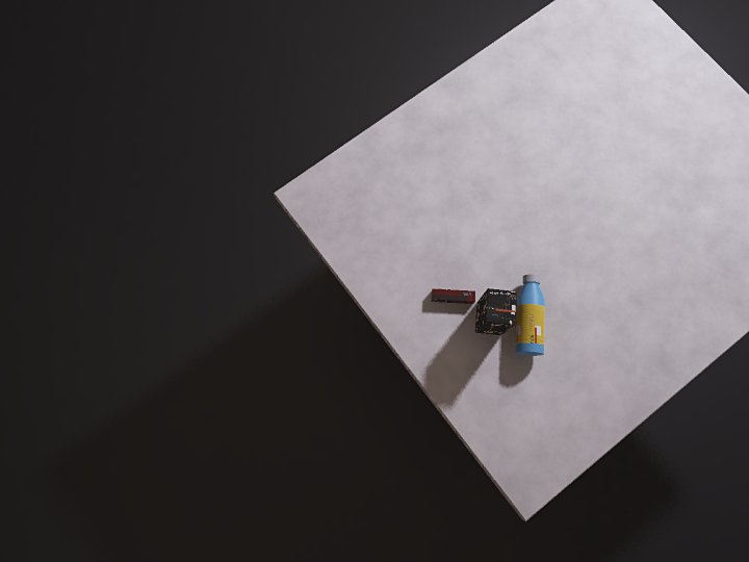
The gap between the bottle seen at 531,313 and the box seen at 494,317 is 0.02m.
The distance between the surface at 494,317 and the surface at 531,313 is 0.10m.
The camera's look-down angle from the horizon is 76 degrees.
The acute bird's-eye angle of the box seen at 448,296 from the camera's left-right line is 3 degrees.
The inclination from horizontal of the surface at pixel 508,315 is 0 degrees.
